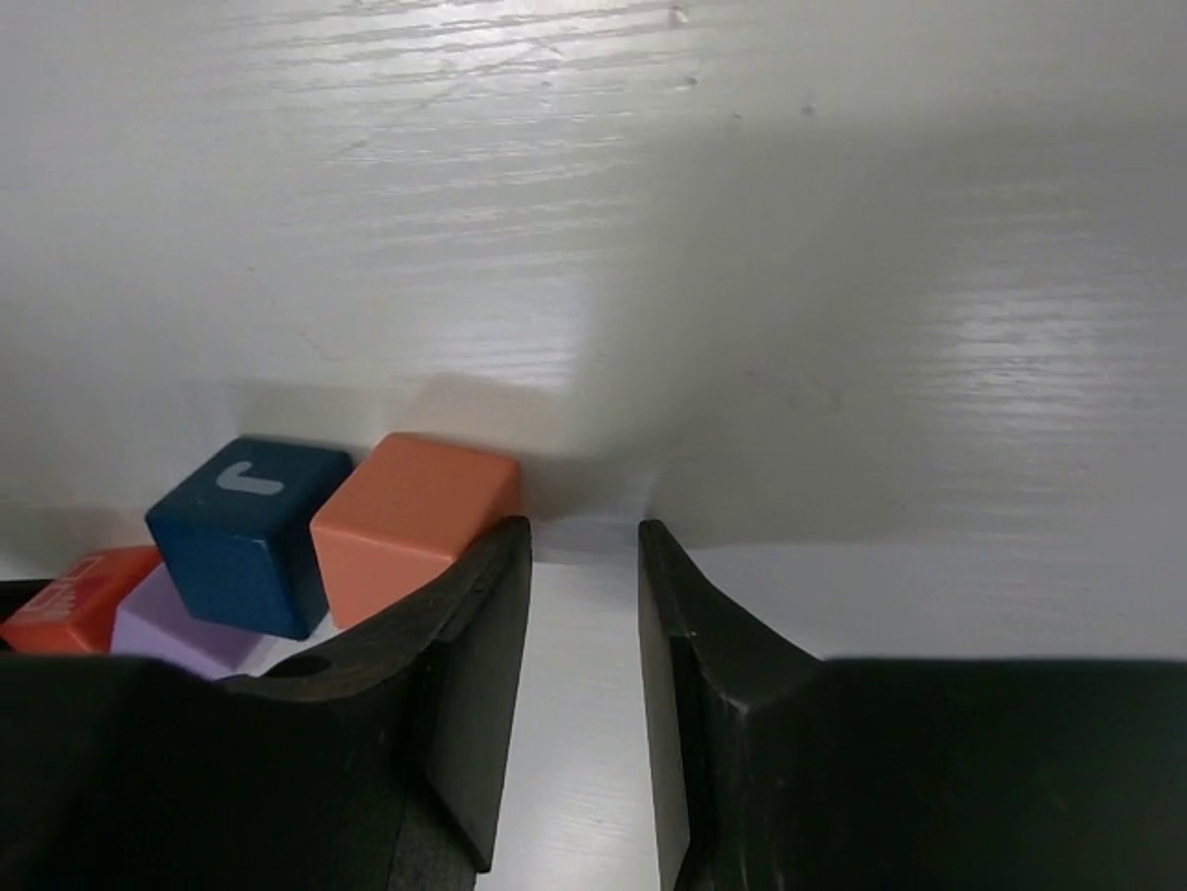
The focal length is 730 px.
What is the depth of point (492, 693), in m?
0.102
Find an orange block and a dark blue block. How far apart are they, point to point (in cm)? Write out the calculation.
Orange block: pixel (418, 502), depth ≈ 13.6 cm
Dark blue block: pixel (229, 529), depth ≈ 13.7 cm
Gap across the image ≈ 3.7 cm
Depth gap = 13.7 - 13.6 = 0.1 cm
Total distance = sqrt(gap across the image^2 + depth gap^2) = sqrt(3.7^2 + 0.1^2) = 3.7 cm
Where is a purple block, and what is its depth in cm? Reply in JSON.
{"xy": [154, 626], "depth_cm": 16.4}
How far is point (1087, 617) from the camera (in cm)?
13.5
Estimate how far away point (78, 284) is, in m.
0.150
